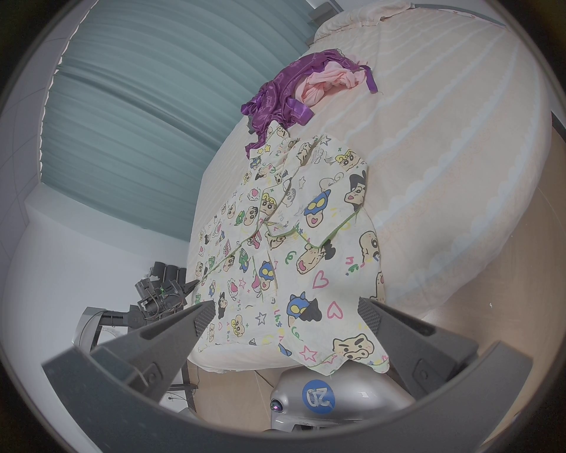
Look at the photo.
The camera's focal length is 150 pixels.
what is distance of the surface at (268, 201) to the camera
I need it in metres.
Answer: 0.305 metres
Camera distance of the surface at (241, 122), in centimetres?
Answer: 98.2 centimetres
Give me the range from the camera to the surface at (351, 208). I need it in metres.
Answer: 0.174 metres
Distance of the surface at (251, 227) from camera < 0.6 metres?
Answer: yes
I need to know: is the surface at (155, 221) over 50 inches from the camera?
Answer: yes
